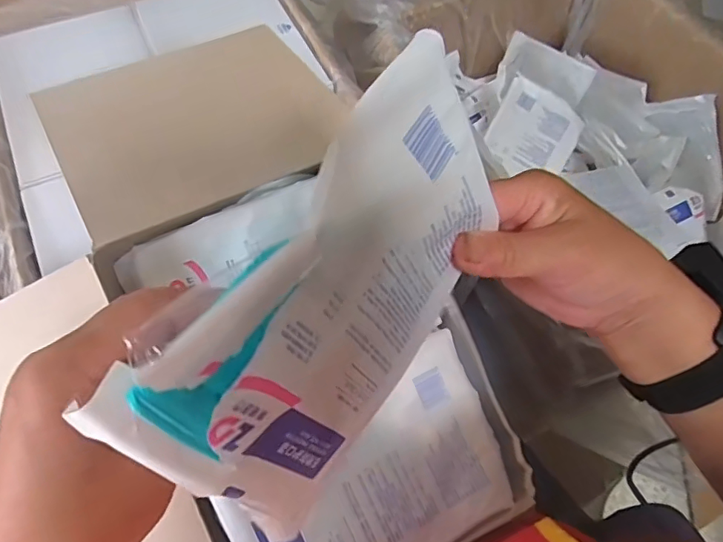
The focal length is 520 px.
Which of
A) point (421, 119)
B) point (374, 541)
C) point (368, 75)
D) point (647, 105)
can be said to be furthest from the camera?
point (647, 105)

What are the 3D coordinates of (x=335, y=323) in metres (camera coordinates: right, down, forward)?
(-0.010, 0.020, 0.193)

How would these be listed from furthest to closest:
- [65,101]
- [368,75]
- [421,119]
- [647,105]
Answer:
[647,105] > [368,75] > [65,101] > [421,119]

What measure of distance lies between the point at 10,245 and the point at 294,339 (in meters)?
0.49

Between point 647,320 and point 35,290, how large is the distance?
0.36m

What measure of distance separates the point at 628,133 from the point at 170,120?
0.82m

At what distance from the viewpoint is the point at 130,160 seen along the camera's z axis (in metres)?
0.31

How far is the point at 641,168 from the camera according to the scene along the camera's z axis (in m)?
0.86

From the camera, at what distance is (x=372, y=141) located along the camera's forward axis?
17.9cm

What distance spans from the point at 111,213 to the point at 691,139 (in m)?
0.86

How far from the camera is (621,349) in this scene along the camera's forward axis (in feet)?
0.97

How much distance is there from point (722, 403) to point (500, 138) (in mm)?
541

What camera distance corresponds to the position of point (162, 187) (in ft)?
1.04

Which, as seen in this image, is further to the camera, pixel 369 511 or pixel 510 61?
pixel 510 61

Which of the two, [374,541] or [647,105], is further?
[647,105]

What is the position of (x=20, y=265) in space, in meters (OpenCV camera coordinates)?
(-0.353, -0.005, 0.528)

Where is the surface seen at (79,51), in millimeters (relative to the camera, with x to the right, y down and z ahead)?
(-386, -301, 695)

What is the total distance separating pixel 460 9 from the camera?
76.8 cm

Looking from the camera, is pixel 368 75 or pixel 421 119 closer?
pixel 421 119

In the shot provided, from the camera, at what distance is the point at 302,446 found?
0.21m

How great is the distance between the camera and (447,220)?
0.23 meters

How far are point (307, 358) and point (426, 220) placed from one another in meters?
0.08

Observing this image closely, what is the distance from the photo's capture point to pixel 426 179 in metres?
0.20
